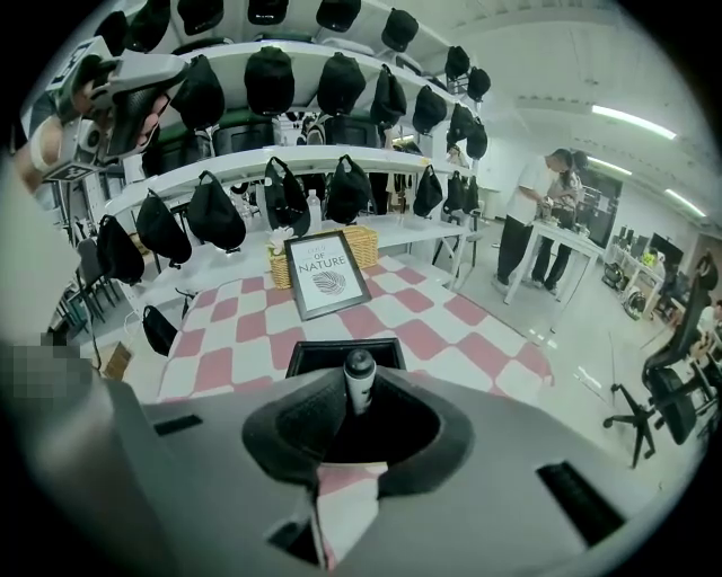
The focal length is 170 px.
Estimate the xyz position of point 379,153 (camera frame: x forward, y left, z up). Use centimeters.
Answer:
(59.2, -8.2, 54.4)

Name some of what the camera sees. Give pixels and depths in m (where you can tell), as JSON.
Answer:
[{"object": "dark upright pen", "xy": [359, 375], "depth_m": 0.094}, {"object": "pink-and-white checked cloth", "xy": [227, 328], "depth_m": 0.295}, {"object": "black square pen holder", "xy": [307, 357]}]

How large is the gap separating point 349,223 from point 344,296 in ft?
1.458

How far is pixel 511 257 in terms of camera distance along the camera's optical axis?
1.307 m

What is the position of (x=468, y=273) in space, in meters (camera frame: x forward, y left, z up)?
(1.772, -1.267, 0.148)

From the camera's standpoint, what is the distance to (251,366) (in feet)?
0.752

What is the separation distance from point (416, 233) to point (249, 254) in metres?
0.869

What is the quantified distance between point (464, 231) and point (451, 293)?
3.540 feet

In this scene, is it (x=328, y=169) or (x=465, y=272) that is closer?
(x=328, y=169)

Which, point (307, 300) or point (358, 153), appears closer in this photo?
point (307, 300)

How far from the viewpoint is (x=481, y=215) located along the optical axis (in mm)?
3626

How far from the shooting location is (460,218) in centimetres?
117.6

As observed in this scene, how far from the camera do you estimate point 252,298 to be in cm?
38.4

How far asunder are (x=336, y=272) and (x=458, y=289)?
151.9 centimetres

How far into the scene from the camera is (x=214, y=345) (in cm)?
25.5

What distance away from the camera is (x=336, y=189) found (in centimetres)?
54.4

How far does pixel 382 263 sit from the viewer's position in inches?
20.62

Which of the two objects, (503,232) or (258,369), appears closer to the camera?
(258,369)
